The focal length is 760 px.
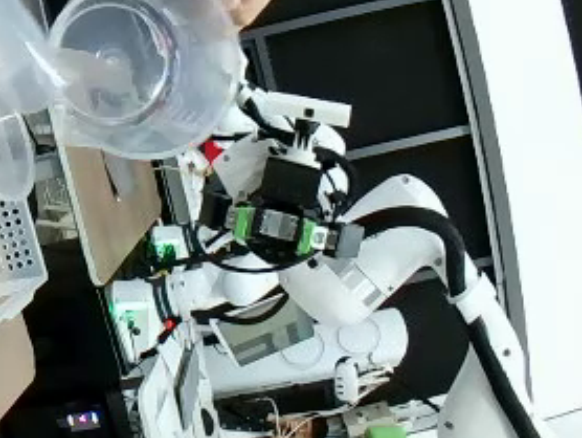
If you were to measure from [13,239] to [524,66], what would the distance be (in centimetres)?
417.4

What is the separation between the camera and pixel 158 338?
1915 millimetres

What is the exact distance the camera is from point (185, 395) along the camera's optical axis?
2334 millimetres

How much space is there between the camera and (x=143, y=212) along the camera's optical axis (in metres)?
2.456

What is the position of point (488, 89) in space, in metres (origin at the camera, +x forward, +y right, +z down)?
(4.505, 1.225, -0.785)

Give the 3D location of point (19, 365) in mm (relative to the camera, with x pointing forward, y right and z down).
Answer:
(848, -319, 176)

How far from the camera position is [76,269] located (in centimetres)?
189.0

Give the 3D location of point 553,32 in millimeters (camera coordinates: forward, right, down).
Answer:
(4454, 1663, -1143)

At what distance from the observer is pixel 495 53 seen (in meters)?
4.465

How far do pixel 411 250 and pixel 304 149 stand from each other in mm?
175

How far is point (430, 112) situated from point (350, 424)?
6.669ft

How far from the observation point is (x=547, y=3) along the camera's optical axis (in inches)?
174.03

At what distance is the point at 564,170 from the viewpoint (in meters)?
4.606

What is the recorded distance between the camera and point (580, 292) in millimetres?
4742

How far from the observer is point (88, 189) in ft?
6.048

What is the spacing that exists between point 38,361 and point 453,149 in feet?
11.597
